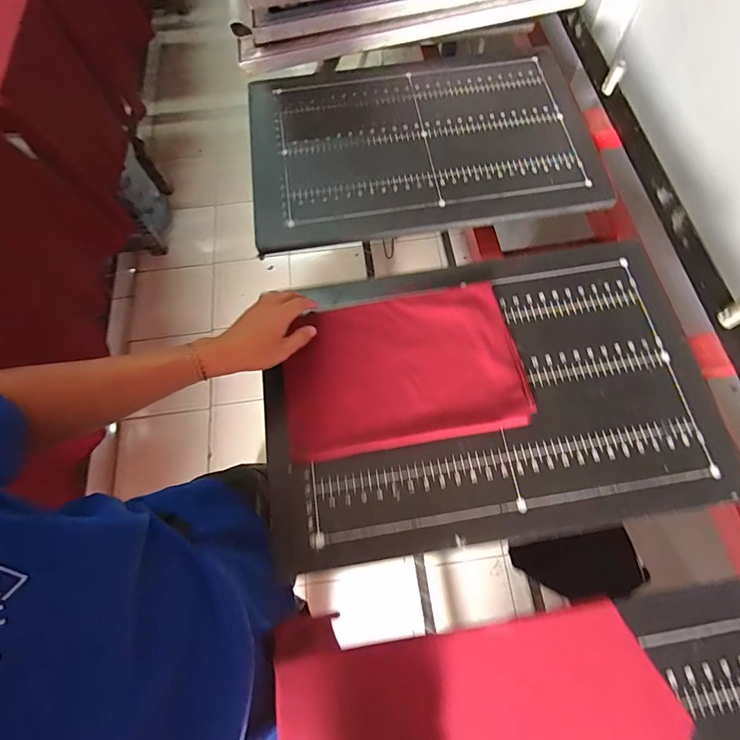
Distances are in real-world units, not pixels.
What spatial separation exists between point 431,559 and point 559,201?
3.593 feet

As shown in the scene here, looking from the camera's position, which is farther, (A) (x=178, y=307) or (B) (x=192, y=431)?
(A) (x=178, y=307)

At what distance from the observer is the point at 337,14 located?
0.813 meters

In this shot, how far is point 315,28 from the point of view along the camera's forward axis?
0.828m

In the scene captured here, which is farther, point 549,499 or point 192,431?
point 192,431

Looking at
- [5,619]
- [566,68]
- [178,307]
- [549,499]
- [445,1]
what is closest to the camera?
[5,619]

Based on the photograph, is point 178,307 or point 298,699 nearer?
point 298,699

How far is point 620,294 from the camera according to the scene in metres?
0.609

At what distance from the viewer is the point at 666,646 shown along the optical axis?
44.2 cm

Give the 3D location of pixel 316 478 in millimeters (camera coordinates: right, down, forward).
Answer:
(-66, 138, 538)

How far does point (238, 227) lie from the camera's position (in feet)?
6.529

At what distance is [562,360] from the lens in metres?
0.576

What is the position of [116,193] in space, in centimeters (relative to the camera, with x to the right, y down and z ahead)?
(-91.1, -63.6, 157.8)

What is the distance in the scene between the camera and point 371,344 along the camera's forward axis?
1.961 feet

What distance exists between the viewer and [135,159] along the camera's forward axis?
1.889m

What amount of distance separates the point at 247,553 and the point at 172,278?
170.8 centimetres

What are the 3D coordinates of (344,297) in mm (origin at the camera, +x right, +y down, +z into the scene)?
(-36, -109, 636)

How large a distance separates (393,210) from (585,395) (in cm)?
41.8

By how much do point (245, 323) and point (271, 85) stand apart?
615 millimetres

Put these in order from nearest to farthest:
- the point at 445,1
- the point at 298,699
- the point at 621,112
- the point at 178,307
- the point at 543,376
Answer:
the point at 298,699, the point at 543,376, the point at 621,112, the point at 445,1, the point at 178,307

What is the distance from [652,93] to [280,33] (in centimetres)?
77.8

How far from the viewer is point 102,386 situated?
0.457m

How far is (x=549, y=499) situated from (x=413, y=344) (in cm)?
26.9
